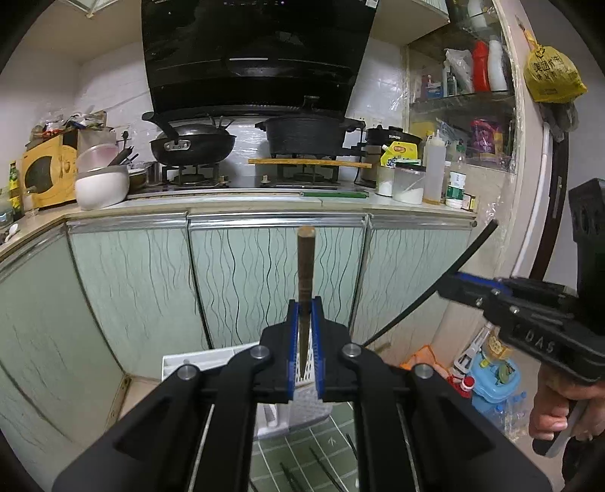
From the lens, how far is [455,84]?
2.026 feet

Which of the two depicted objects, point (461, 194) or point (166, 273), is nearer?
point (166, 273)

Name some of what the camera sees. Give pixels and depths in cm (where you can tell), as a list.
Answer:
- black pot (306,132): 68.0 cm
- kitchen counter (264,197): 55.3 cm
- wok (188,142): 58.6 cm
- pale green cabinet doors (132,287): 54.0 cm
- brown wooden chopstick (304,265)

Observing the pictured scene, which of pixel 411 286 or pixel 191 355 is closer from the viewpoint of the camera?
pixel 191 355

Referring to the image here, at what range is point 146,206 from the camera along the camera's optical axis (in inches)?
18.63

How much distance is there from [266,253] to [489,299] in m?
0.505

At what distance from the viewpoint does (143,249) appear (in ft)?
1.665

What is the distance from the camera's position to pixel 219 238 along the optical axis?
538 millimetres

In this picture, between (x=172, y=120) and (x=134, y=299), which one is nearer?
(x=134, y=299)

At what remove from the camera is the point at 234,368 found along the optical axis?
0.067 meters

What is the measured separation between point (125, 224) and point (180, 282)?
22.0 cm

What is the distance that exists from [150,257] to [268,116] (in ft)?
2.591

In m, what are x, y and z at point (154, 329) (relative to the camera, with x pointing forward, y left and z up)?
(0.606, 0.476, -0.253)

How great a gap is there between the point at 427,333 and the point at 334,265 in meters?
0.553

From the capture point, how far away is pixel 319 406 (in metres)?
0.302

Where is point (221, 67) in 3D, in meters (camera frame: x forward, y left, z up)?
(0.668, 0.320, 0.722)

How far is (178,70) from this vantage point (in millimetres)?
626

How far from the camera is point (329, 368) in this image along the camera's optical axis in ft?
0.235
